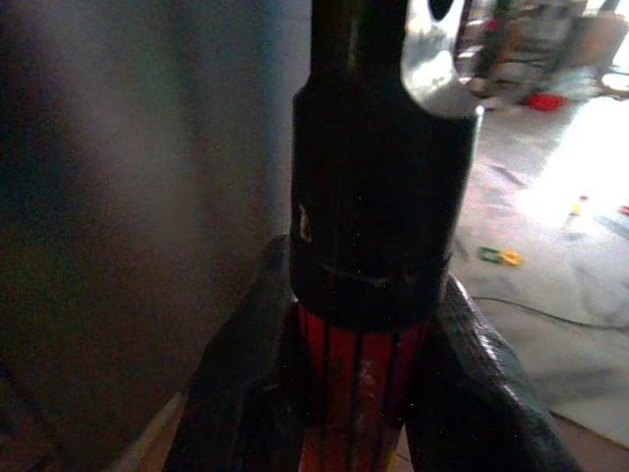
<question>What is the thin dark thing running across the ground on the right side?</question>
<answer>It looks like a thin black cable or cord.</answer>
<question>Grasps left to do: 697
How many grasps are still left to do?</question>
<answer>There are 697 grasps left to do.</answer>
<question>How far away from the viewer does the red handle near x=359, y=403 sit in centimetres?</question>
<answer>6.7 centimetres</answer>
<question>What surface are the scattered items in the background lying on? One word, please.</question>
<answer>Floor</answer>
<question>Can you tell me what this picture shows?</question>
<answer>A dark tool-like object with a red, ribbed lower part is held upright close to the camera between black gripper fingers, with a cluttered, brightly lit floor behind it.</answer>
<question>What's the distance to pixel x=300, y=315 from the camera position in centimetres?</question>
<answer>6.6 centimetres</answer>
